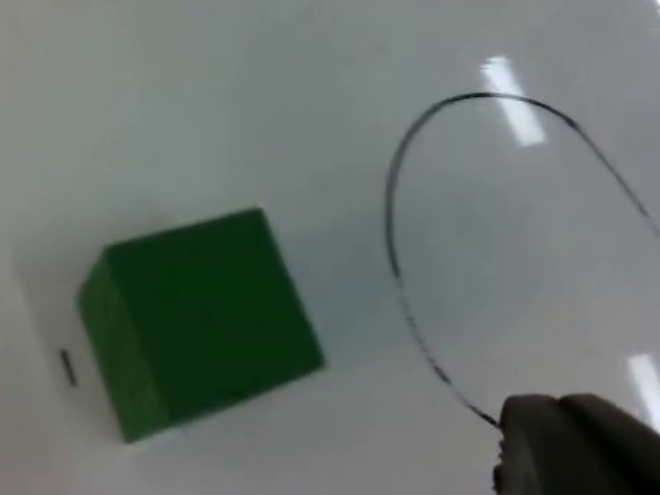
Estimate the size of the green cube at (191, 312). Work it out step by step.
True span ~ 4.9 cm
Edges: (162, 232), (227, 406)
Apparent span = sqrt((227 - 162)**2 + (406 - 232)**2) = 186 px
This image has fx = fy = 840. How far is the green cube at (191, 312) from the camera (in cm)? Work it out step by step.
Depth = focal length * true span / apparent span = 840 * 4.9 / 186 = 22.1 cm
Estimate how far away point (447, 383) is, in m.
0.301
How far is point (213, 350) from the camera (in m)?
0.217
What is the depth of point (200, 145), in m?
0.305
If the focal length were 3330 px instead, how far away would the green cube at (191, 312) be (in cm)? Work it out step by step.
Depth = focal length * true span / apparent span = 3330 * 4.9 / 186 = 87.7 cm
